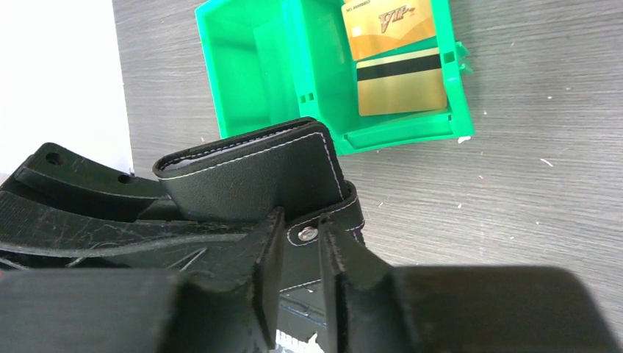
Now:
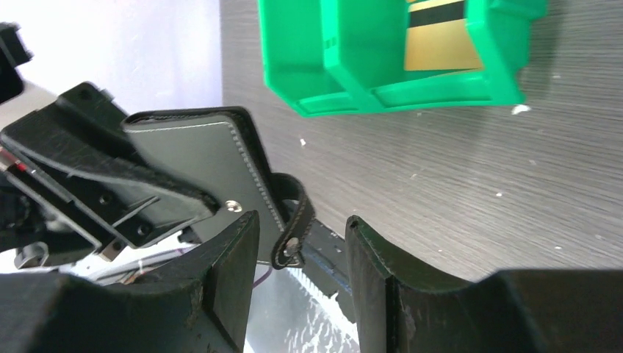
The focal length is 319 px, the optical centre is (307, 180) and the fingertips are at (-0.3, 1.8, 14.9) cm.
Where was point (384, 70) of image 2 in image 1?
[349, 117]
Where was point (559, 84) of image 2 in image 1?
[487, 118]
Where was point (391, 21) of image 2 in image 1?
[346, 76]
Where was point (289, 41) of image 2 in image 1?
[237, 97]
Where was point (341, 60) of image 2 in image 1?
[320, 112]
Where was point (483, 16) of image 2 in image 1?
[457, 74]
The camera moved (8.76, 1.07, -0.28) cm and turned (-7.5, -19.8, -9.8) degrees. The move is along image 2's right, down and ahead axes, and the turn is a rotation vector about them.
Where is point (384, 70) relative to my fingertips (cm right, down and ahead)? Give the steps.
In image 1: (349, 117)
Lens distortion: small
Without the rotation = (349, 117) rotated by (7.5, 19.8, 9.8) degrees = (492, 81)
Disparity in x = 492 - 384 = 108 px
Pixels from centre = 492 - 307 = 185 px
Depth = (focal length · move right - pixels from centre · move ahead) / disparity = (319 · 8.76 - 185 · (-0.28)) / 108 = (2794.44 - (-51.8)) / 108 = 2846.24 / 108 = 26.4 cm
Right of the camera = (x - centre x) · depth / focal length = (384 - 307) · 26.4 / 319 = 6.4 cm
Down from the camera = (y - centre y) · depth / focal length = (70 - 180) · 26.4 / 319 = -9.1 cm
Offset = (right, down, depth) - fingertips = (6.4, -9.1, 26.4) - (-0.3, 1.8, 14.9) = (6.7, -10.9, 11.5) cm
Between the fingers? no
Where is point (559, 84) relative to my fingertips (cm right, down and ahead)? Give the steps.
In image 1: (487, 118)
Lens distortion: small
Without the rotation = (487, 118) rotated by (7.5, 19.8, 9.8) degrees = (706, 99)
Disparity in x = 706 - 559 = 147 px
Pixels from centre = 706 - 307 = 399 px
Depth = (focal length · move right - pixels from centre · move ahead) / disparity = (319 · 8.76 - 399 · (-0.28)) / 147 = (2794.44 - (-111.72)) / 147 = 2906.16 / 147 = 19.8 cm
Right of the camera ≈ 15.9 cm
Down from the camera ≈ -6.0 cm
Offset = (right, down, depth) - fingertips = (15.9, -6.0, 19.8) - (-0.3, 1.8, 14.9) = (16.2, -7.8, 4.9) cm
Between the fingers? no
